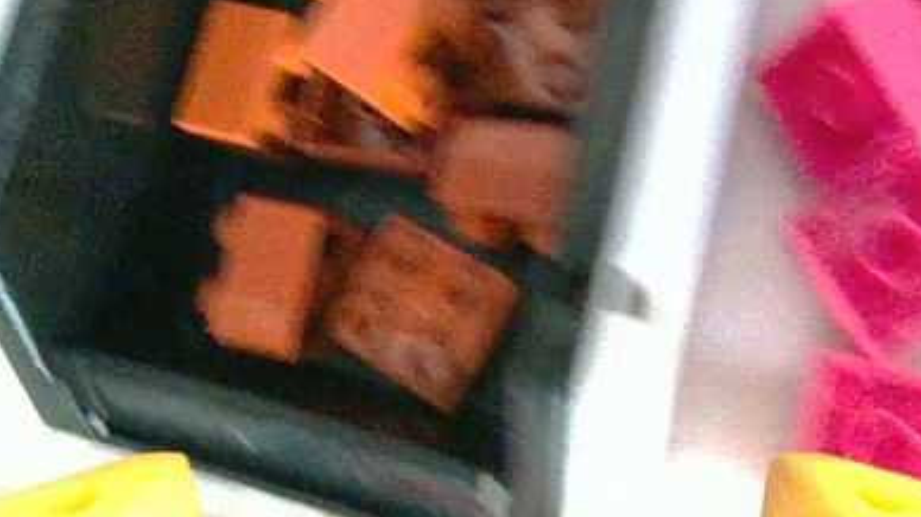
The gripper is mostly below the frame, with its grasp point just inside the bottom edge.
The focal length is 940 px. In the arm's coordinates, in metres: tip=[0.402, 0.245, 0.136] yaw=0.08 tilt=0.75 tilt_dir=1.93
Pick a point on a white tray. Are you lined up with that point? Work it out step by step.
White tray: pixel (670, 141)
Spot straight below the gripper: (568, 464)
Gap right in the image ≈ 0.019 m
Gap up in the image ≈ 0.048 m
Image right, in the arm's axes = (cos(yaw), sin(yaw)) = (cos(0.08), sin(0.08)) = (0.997, 0.080)
Image up, in the arm's axes = (-sin(yaw), cos(yaw)) = (-0.080, 0.997)
Move = gap right * image right + gap up * image up = 0.019 * (0.997, 0.080) + 0.048 * (-0.080, 0.997) = (0.015, 0.049) m
New position = tip + move = (0.402, 0.245) + (0.015, 0.049) = (0.417, 0.294) m
Length of the move = sqrt(0.015^2 + 0.049^2) = 0.051 m
Lined up (within 0.02 m)? 0.051 >= 0.02, so no
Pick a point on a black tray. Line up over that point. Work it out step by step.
Black tray: pixel (51, 285)
Spot straight below the gripper: (568, 464)
Gap right in the image ≈ -0.105 m
Gap up in the image ≈ 0.032 m
Image right, in the arm's axes = (cos(yaw), sin(yaw)) = (cos(0.08), sin(0.08)) = (0.997, 0.080)
Image up, in the arm's axes = (-sin(yaw), cos(yaw)) = (-0.080, 0.997)
Move = gap right * image right + gap up * image up = -0.105 * (0.997, 0.080) + 0.032 * (-0.080, 0.997) = (-0.107, 0.024) m
New position = tip + move = (0.402, 0.245) + (-0.107, 0.024) = (0.295, 0.269) m
Length of the move = sqrt((-0.107)^2 + 0.024^2) = 0.110 m
Already lined up (within 0.02 m)? 0.110 >= 0.02, so no
